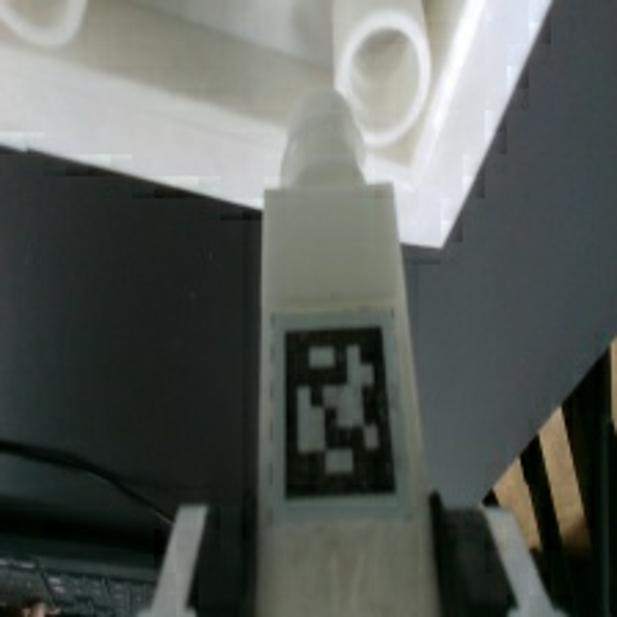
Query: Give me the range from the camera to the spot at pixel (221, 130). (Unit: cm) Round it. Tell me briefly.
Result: Looks like 16 centimeters.
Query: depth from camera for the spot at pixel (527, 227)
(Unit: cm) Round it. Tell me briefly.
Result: Estimated at 23 centimeters.
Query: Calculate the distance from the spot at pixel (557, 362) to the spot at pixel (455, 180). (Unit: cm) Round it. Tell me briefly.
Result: About 17 centimeters apart.
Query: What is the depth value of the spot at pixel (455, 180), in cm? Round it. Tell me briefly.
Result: Close to 18 centimeters.
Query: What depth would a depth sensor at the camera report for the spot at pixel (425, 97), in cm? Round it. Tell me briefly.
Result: It's 16 centimeters away.
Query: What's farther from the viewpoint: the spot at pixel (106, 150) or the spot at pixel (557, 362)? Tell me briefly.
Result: The spot at pixel (557, 362).
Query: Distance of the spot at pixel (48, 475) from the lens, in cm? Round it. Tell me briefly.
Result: Estimated at 37 centimeters.
